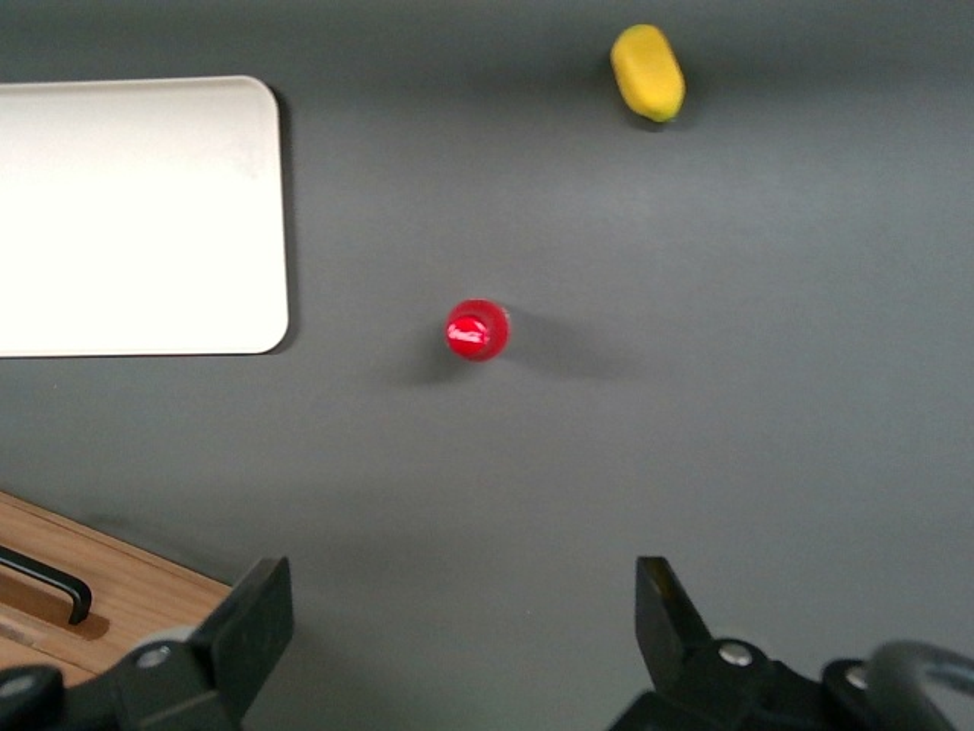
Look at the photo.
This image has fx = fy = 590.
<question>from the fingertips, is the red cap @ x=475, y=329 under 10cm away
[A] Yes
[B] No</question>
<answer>[B] No</answer>
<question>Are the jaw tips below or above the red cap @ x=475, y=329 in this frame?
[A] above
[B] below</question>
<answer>[B] below</answer>
